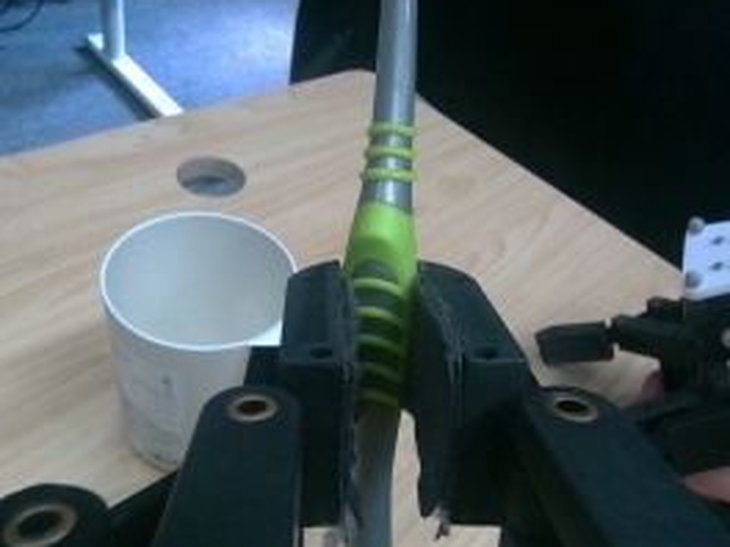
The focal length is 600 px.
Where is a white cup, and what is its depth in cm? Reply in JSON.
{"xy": [197, 269], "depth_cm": 27.2}
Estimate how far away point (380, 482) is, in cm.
10.3
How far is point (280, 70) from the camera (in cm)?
190.9
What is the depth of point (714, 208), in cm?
109.6
